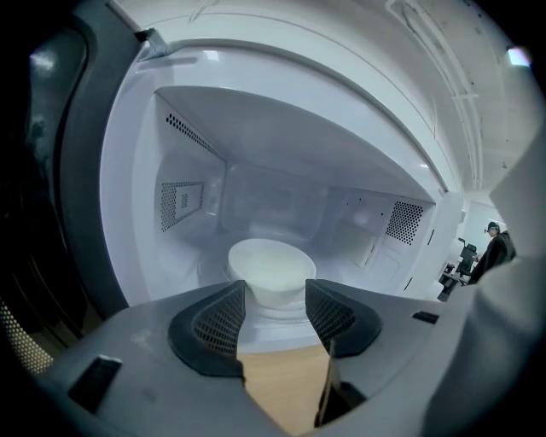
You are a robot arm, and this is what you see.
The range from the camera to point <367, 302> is 49 mm.
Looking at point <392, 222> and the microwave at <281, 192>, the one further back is the microwave at <281, 192>.
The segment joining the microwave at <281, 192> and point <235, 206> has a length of 113 mm.
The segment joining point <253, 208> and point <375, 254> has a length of 269 mm.
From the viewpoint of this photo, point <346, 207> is 275 mm away.
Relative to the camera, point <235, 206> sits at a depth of 293 mm.
